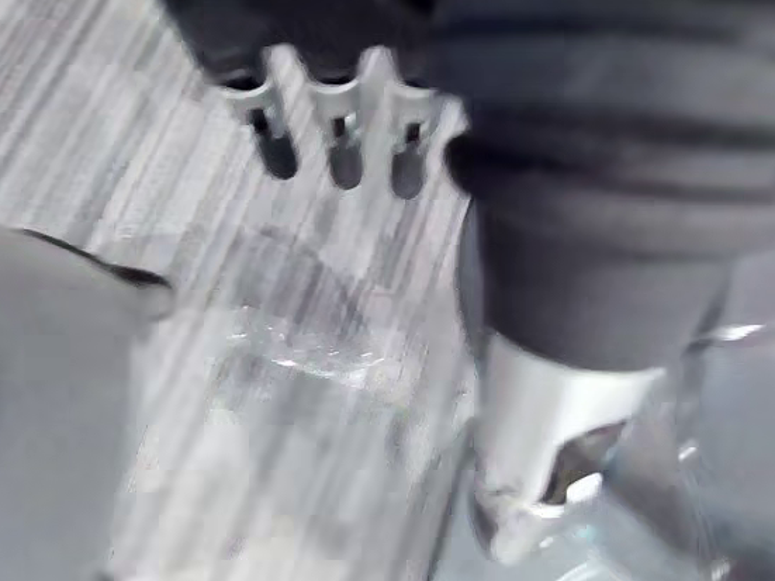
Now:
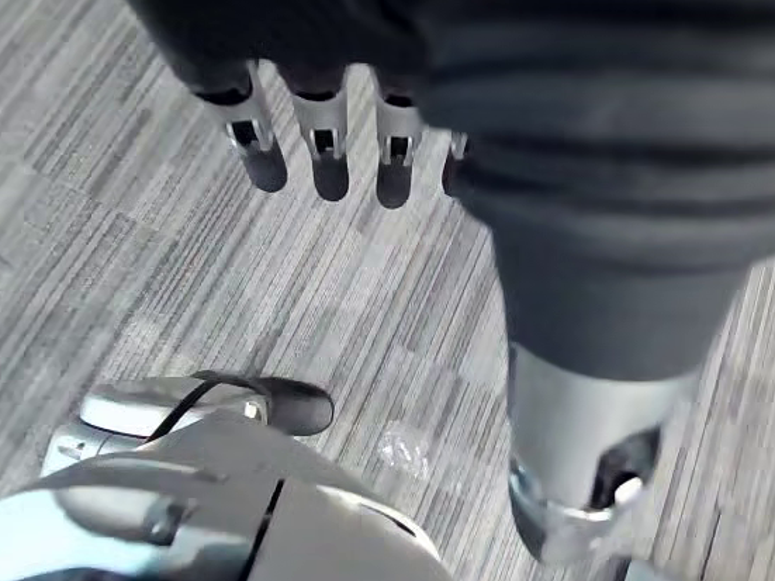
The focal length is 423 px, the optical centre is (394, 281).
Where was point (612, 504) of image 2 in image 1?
moved
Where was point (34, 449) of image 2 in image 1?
out of view
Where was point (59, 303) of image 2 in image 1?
out of view
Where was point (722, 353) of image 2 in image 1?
hidden
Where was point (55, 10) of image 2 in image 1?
out of view
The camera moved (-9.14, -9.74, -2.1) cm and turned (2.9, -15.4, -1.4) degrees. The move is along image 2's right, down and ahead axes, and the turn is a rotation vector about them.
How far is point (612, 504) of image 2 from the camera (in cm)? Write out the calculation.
Same point in image 1: it moved, so can't triangulate
Depth ~ 16.5 cm
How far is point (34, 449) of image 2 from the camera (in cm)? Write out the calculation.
Same point in image 1: out of view, so can't triangulate
Depth ~ 49.5 cm
